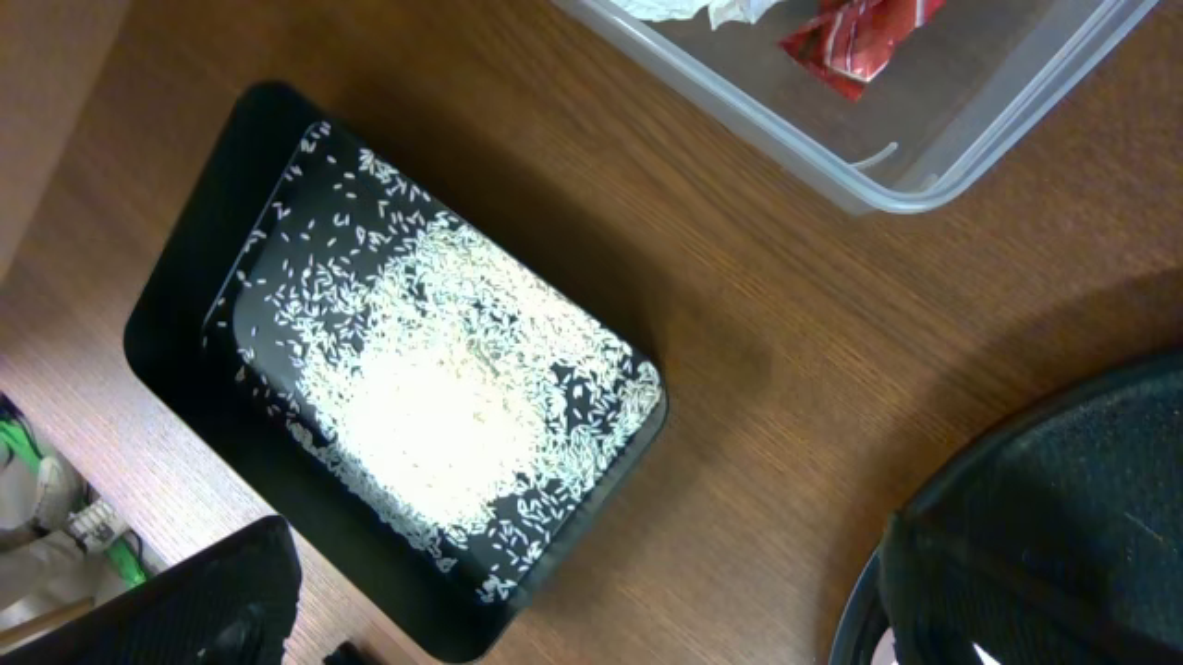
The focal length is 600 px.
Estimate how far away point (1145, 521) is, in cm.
24.4
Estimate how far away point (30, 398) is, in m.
0.42
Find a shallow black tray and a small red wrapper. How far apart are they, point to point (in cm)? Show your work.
Shallow black tray: pixel (195, 370), depth ≈ 36.3 cm
Small red wrapper: pixel (851, 34), depth ≈ 23.7 cm
Offset in the image plane ≈ 37.3 cm
Depth offset = 36.3 - 23.7 = 12.6 cm
Total distance = √(offset in the image plane² + depth offset²) = √(37.3² + 12.6²) = 39.4 cm
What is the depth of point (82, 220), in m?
0.40
